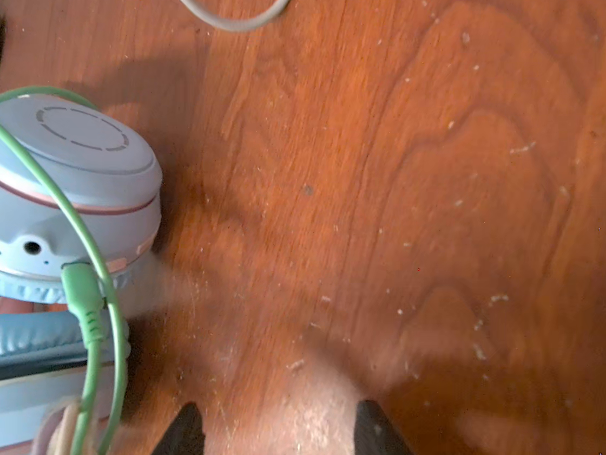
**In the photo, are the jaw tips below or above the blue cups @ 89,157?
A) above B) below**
B) below

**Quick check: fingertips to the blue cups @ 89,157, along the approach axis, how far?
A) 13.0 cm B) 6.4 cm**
B) 6.4 cm

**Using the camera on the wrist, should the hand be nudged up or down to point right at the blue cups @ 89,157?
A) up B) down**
A) up

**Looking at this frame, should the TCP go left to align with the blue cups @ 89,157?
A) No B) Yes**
B) Yes

